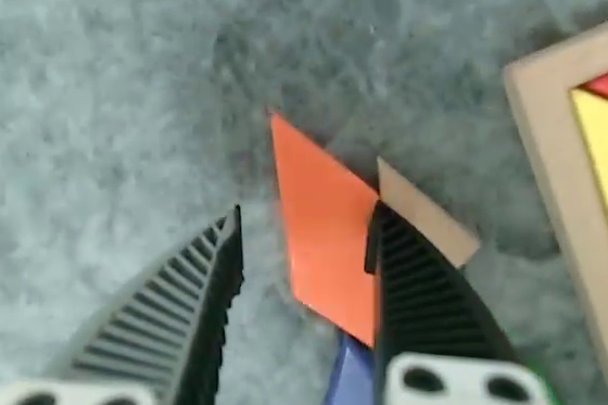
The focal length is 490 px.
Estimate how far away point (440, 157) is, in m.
0.128
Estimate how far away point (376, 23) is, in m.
0.117
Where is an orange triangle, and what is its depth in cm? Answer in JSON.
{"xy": [329, 203], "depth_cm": 12.3}
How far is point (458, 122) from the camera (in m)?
0.125
